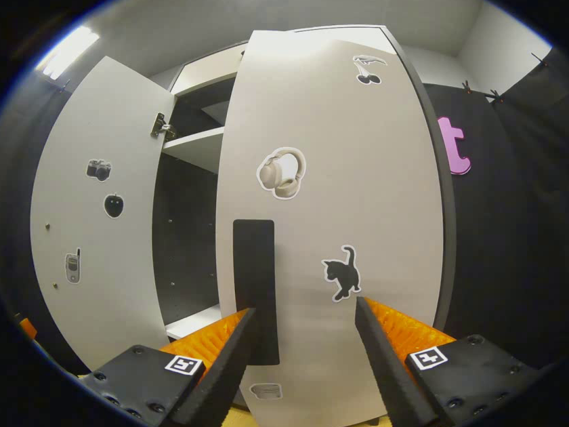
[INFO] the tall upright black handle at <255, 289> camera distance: 19.0 cm
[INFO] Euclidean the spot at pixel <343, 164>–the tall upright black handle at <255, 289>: 17.3 cm
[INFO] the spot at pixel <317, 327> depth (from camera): 21.0 cm
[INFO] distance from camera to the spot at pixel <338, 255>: 21.6 cm
